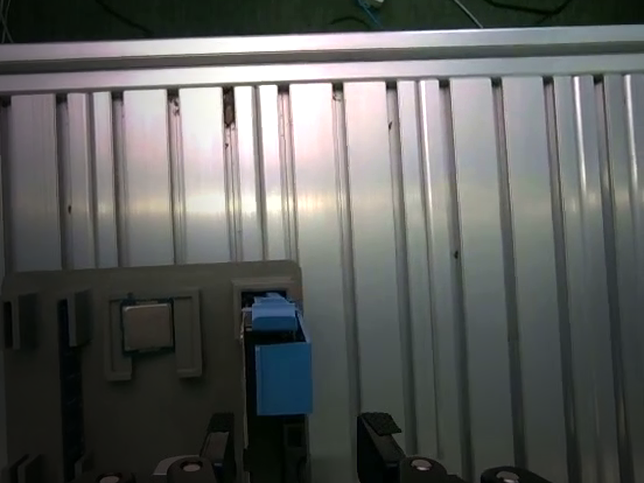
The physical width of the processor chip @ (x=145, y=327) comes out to 0.032 meters.
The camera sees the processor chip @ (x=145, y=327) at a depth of 0.308 meters.
